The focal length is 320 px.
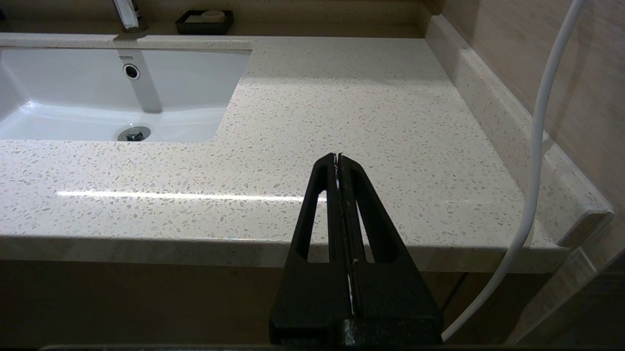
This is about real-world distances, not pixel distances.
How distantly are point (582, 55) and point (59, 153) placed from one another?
423mm

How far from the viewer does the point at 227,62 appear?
1.640 ft

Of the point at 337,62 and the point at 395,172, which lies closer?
the point at 395,172

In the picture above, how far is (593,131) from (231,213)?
24.7cm

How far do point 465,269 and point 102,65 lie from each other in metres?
0.607

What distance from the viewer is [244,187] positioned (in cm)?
24.8

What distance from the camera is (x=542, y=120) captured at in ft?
0.673

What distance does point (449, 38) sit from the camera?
1.248 feet

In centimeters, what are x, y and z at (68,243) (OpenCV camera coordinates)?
(-17.5, 4.7, 22.2)

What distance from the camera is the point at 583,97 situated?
0.206m

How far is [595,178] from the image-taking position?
196 millimetres

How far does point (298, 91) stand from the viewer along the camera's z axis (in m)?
0.362

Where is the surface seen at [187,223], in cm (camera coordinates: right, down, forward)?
(-8.9, 3.3, 22.1)

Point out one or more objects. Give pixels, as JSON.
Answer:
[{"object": "white cable", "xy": [541, 122]}]

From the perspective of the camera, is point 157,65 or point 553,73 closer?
point 553,73

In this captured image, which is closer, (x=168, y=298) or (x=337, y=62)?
(x=168, y=298)

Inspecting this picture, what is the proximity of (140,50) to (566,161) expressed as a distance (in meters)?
0.571

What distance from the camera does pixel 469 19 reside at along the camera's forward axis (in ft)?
1.195
